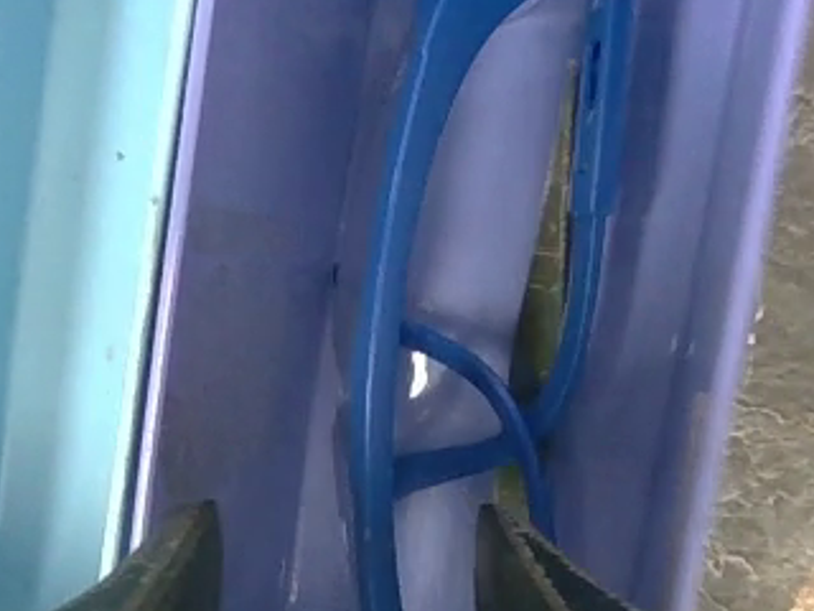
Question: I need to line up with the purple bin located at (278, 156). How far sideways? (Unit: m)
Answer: 0.011 meters to the left

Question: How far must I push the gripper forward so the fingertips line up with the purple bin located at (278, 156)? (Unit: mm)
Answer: 55 millimeters

